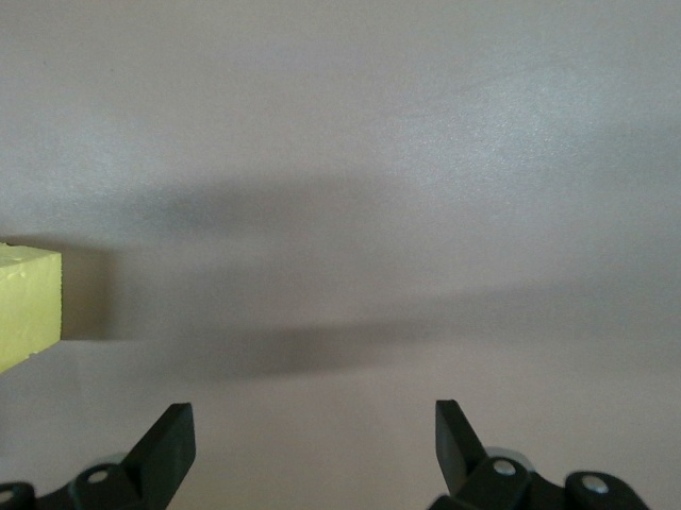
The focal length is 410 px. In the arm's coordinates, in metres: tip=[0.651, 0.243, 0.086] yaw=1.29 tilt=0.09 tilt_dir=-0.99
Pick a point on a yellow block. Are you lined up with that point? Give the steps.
Yellow block: at (29, 270)
Going straight down, the gripper lands at: (332, 327)
Offset right in the picture ≈ -0.166 m
Offset up in the picture ≈ 0.042 m
Picture right, in the arm's axes = (cos(yaw), sin(yaw)) = (cos(1.29), sin(1.29)) = (0.277, 0.961)
Picture up, in the arm's axes = (-sin(yaw), cos(yaw)) = (-0.961, 0.277)
Move = offset right * picture right + offset up * picture up = -0.166 * (0.277, 0.961) + 0.042 * (-0.961, 0.277) = (-0.086, -0.148) m
Goal = tip + move = (0.651, 0.243) + (-0.086, -0.148) = (0.565, 0.095) m
Distance to move = sqrt((-0.086)^2 + (-0.148)^2) = 0.171 m
Lined up (within 0.02 m)? 0.171 >= 0.02, so no
